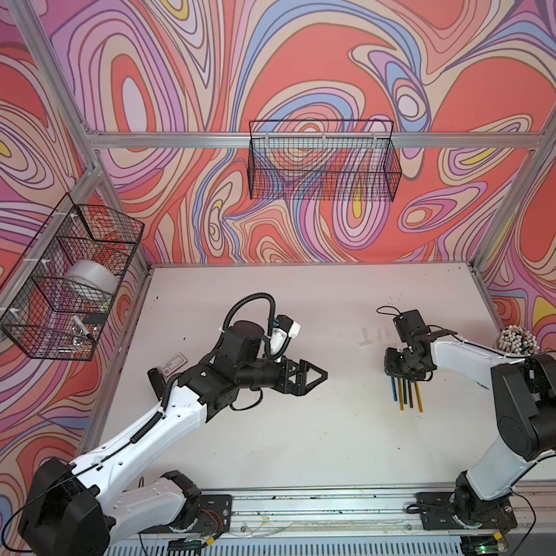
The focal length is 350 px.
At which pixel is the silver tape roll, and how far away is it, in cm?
(96, 282), 73.9 cm
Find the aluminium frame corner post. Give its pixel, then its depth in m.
(144, 261), 1.223 m
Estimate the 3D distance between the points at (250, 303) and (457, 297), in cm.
82.1
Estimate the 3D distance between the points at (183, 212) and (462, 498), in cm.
103.9
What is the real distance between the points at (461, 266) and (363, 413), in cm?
67.4
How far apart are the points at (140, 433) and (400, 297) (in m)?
0.887
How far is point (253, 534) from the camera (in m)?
0.729
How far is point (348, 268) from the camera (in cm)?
124.5
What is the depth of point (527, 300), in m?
1.004
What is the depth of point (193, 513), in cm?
67.1
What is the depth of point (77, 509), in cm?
38.7
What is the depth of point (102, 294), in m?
0.725
